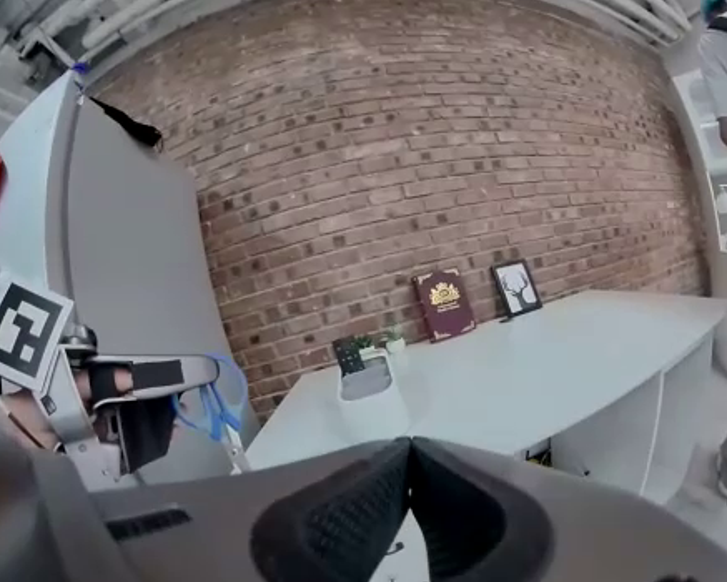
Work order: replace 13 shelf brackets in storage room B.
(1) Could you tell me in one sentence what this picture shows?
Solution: A wide-angle view from a gripper shows a white desk against a brick wall, with a maroon book, a framed deer picture, small plants and a white container on it.
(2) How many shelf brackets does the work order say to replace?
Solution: 13 shelf brackets
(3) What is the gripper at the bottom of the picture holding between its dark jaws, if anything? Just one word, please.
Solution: Nothing
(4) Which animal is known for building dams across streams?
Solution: The beaver
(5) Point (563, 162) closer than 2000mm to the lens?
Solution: yes
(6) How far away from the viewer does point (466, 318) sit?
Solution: 773mm
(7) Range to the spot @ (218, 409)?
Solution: 213mm
